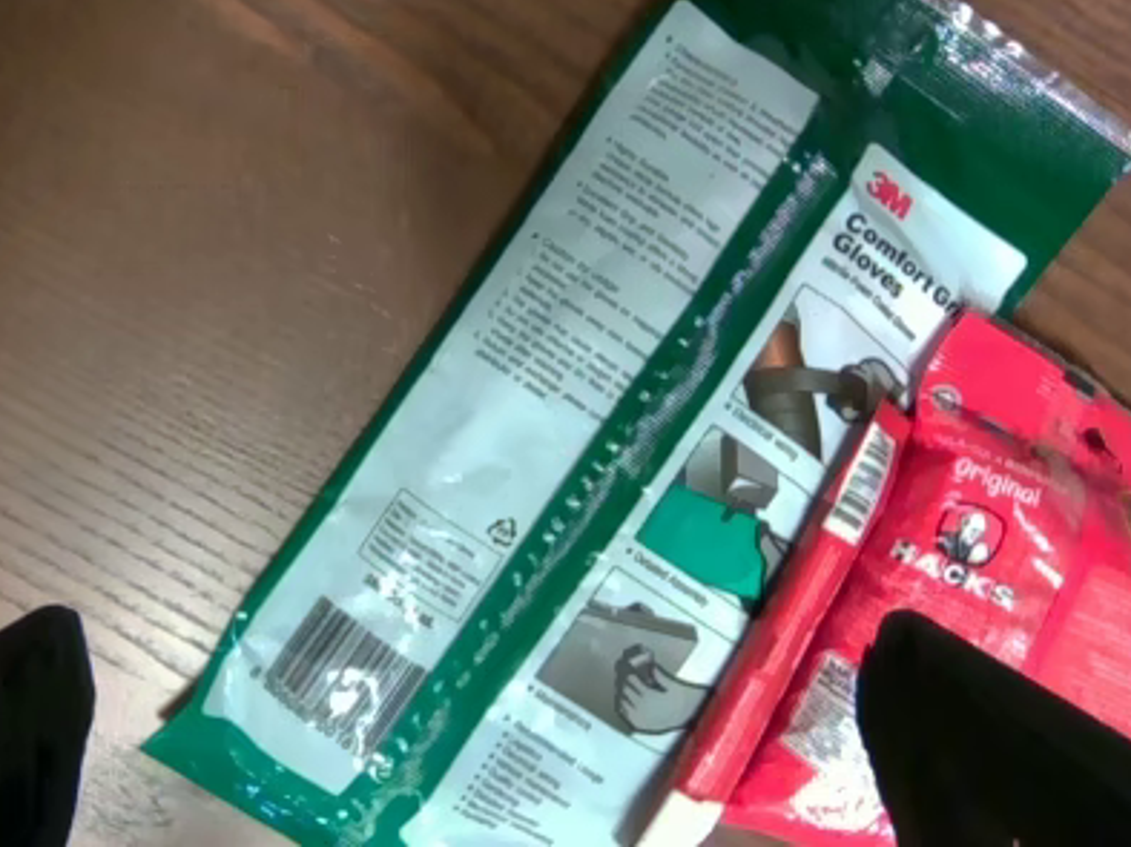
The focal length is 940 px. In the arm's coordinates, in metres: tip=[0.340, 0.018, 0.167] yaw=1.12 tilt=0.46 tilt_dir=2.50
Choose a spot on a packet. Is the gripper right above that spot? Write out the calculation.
Packet: pixel (828, 173)
Spot straight below the gripper: (408, 449)
Gap right in the picture ≈ 0.117 m
Gap up in the picture ≈ 0.079 m
Picture right, in the arm's axes = (cos(yaw), sin(yaw)) = (cos(1.12), sin(1.12)) = (0.436, 0.900)
Picture up, in the arm's axes = (-sin(yaw), cos(yaw)) = (-0.900, 0.436)
Move = gap right · picture right + gap up · picture up = 0.117 · (0.436, 0.900) + 0.079 · (-0.900, 0.436) = (-0.020, 0.140) m
Target = tip + move = (0.340, 0.018) + (-0.020, 0.140) = (0.320, 0.158) m
Distance to move = √((-0.020)² + 0.140²) = 0.141 m
Lined up (within 0.02 m)? 0.141 ≥ 0.02, so no
